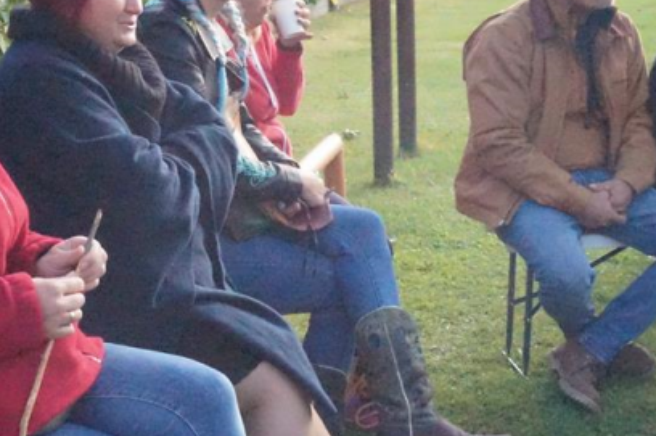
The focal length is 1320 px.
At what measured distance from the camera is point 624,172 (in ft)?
13.9

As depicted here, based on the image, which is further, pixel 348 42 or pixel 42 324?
pixel 348 42

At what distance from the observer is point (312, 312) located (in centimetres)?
375

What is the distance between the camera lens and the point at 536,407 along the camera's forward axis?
415 centimetres

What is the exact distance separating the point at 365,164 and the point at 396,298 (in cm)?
419

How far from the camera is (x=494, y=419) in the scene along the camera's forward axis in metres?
4.09

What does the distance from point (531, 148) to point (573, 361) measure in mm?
671

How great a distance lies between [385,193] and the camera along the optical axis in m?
7.01

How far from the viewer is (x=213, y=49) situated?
3.44 meters

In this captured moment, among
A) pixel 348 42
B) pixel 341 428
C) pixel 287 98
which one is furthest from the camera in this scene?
pixel 348 42

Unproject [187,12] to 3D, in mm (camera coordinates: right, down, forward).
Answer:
(-366, -536, 3427)

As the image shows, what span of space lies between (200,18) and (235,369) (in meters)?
1.07

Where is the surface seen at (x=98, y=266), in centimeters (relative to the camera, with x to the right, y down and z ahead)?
(-40, 8, 229)

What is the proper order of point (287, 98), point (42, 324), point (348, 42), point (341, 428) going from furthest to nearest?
point (348, 42) → point (287, 98) → point (341, 428) → point (42, 324)

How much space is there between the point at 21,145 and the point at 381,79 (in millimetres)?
4649

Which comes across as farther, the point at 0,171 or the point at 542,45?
the point at 542,45

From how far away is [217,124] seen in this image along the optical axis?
9.94 ft

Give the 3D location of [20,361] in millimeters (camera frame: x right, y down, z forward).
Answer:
(-491, 228, 2093)

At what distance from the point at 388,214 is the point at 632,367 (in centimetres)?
233

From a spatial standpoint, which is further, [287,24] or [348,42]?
[348,42]

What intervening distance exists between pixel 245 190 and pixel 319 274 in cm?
32

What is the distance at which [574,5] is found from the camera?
13.7 feet

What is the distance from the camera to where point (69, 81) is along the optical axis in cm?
262
